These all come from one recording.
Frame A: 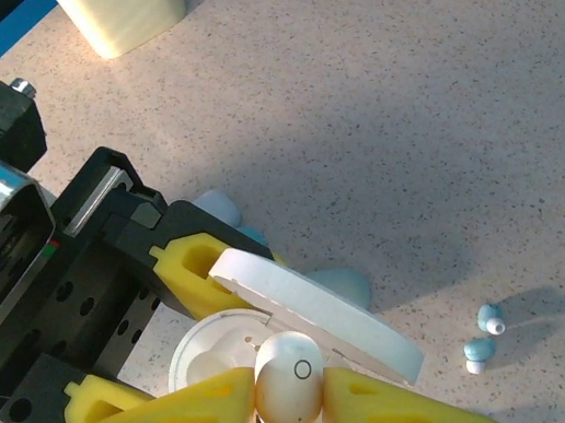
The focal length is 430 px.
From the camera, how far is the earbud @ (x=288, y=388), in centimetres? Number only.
8.6

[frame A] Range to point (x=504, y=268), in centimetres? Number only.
33.4

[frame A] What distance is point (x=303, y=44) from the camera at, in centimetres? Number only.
46.5

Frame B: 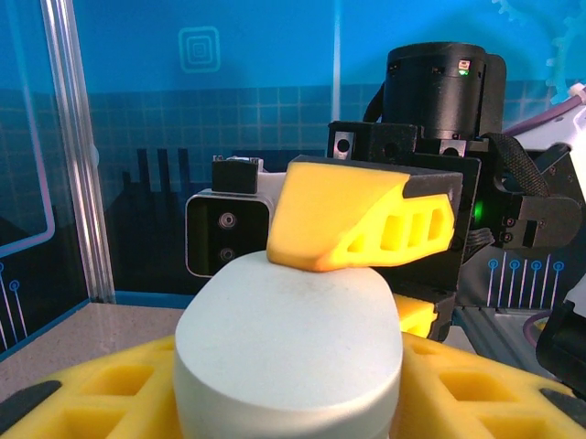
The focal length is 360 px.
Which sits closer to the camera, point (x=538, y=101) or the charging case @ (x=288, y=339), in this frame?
charging case @ (x=288, y=339)

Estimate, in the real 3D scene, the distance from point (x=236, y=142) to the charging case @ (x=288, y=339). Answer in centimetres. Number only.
64.1

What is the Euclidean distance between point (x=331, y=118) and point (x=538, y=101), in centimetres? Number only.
34.3

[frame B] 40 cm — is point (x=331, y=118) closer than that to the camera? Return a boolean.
false

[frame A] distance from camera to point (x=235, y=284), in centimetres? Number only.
11.1

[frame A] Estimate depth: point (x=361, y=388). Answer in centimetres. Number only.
7.8

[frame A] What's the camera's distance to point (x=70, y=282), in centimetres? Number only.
13.1

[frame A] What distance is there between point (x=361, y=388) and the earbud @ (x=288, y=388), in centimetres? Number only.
1.6

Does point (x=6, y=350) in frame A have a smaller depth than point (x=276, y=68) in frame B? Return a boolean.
true

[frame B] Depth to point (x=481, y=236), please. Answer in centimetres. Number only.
17.5

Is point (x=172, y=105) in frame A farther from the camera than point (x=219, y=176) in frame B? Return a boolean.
true

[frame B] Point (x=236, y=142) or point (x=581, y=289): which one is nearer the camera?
point (x=581, y=289)

